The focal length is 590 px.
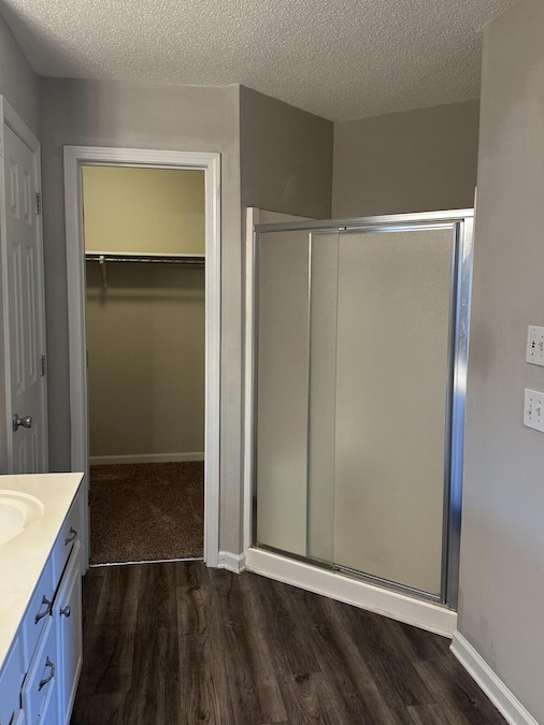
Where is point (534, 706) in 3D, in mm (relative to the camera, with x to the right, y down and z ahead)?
(841, 1101, 1902)

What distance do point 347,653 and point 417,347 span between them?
4.20 ft

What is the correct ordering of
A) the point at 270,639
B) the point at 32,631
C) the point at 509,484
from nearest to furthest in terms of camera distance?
1. the point at 32,631
2. the point at 509,484
3. the point at 270,639

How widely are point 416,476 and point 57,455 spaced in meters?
1.73

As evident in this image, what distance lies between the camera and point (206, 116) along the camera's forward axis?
288 cm

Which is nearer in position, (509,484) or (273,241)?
(509,484)

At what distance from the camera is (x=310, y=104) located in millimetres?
3147

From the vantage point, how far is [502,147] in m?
2.07

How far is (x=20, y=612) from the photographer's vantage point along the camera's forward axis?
1196 millimetres

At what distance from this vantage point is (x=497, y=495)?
212cm

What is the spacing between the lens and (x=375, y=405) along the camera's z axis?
2.66 metres

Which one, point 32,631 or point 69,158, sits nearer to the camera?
point 32,631

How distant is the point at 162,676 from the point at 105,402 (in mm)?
2771

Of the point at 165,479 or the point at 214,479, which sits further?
the point at 165,479

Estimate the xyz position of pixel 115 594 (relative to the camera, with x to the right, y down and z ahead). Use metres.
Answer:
(-0.74, 1.10, 2.79)

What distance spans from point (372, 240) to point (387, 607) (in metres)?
1.65

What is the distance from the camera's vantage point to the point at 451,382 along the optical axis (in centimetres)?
241

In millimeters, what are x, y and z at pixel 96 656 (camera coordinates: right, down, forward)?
(-691, 1156, 2315)

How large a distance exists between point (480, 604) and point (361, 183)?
7.73 ft

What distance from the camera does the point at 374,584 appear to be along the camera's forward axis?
8.88 feet

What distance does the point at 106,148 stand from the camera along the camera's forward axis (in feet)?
9.24

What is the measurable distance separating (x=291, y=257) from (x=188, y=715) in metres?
1.96

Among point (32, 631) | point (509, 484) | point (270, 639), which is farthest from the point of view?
point (270, 639)
